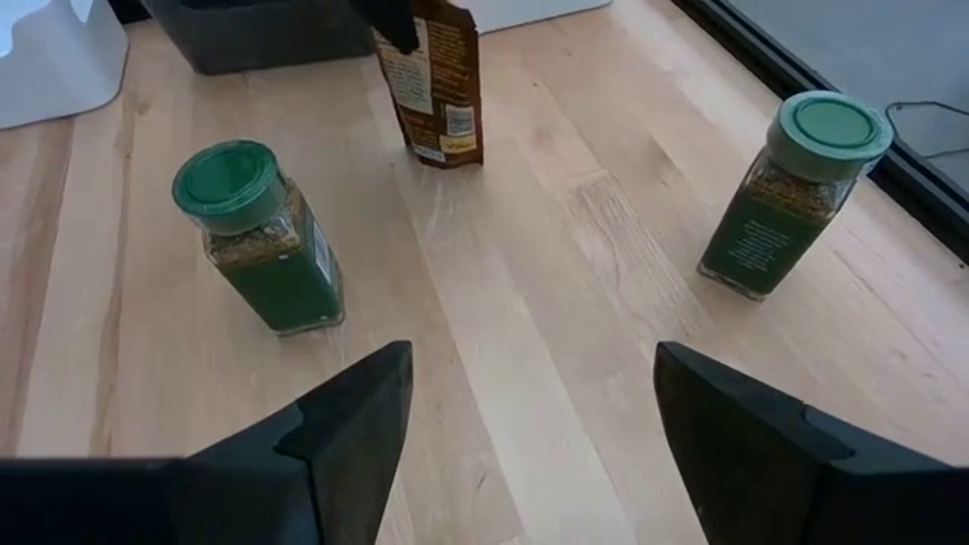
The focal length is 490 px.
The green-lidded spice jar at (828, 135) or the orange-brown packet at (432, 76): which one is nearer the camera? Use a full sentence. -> Of the green-lidded spice jar at (828, 135) and the orange-brown packet at (432, 76), nearest the camera position is the green-lidded spice jar.
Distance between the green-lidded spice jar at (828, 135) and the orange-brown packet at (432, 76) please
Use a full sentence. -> A straight line from the green-lidded spice jar at (828, 135) to the orange-brown packet at (432, 76) would be 0.208 m long.
